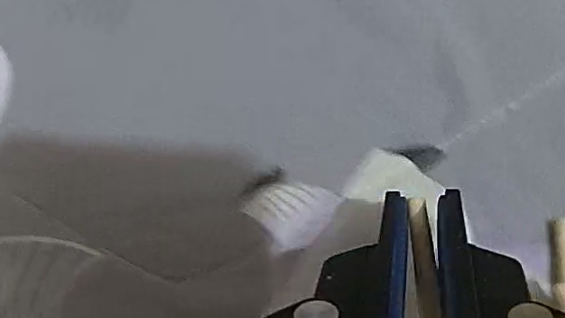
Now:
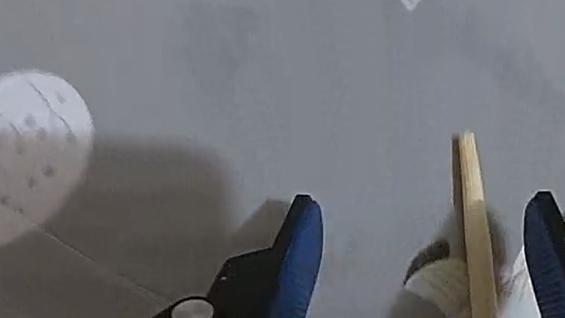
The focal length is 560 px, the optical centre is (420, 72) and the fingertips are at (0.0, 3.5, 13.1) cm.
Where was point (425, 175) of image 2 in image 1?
[269, 110]
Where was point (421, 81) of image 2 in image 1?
[278, 27]
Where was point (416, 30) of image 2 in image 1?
out of view
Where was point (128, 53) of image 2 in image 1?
[42, 15]
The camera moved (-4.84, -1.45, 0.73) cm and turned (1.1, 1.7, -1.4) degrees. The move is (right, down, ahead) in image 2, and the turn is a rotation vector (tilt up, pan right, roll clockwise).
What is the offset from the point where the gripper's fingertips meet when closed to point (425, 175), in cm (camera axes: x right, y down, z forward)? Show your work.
Match in image 1: (269, 110)
Lens distortion: small
Corrected for the turn = (269, 110) rotated by (-1.1, -1.7, 1.4) degrees = (250, 117)
Parallax in x = 250 - 425 = -175 px
Pixels from centre = 250 - 420 = -170 px
Depth = (focal length × move right - pixels from centre × move ahead) / parallax = (560 × (-4.84) - (-170) × 0.73) / (-175) = (-2710.4 - (-124.1)) / (-175) = -2586.3 / (-175) = 14.8 cm
Right of the camera = (x - centre x) × depth / focal length = (425 - 420) × 14.8 / 560 = 0.1 cm
Down from the camera = (y - centre y) × depth / focal length = (175 - 72) × 14.8 / 560 = 2.7 cm
From the fingertips = (right, down, depth) - fingertips = (0.1, 2.7, 14.8) - (0.0, 3.5, 13.1) = (0.1, -0.8, 1.7) cm
Between the fingers? no
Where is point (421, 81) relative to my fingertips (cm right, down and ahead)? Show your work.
Match in image 1: (278, 27)
Lens distortion: small
Corrected for the turn = (278, 27) rotated by (-1.1, -1.7, 1.4) degrees = (261, 34)
Parallax in x = 261 - 421 = -160 px
Pixels from centre = 261 - 420 = -159 px
Depth = (focal length × move right - pixels from centre × move ahead) / parallax = (560 × (-4.84) - (-159) × 0.73) / (-160) = (-2710.4 - (-116.07)) / (-160) = -2594.33 / (-160) = 16.2 cm
Right of the camera = (x - centre x) × depth / focal length = (421 - 420) × 16.2 / 560 = 0.0 cm
Down from the camera = (y - centre y) × depth / focal length = (81 - 72) × 16.2 / 560 = 0.3 cm
From the fingertips = (right, down, depth) - fingertips = (0.0, 0.3, 16.2) - (0.0, 3.5, 13.1) = (0.0, -3.2, 3.1) cm
Between the fingers? no
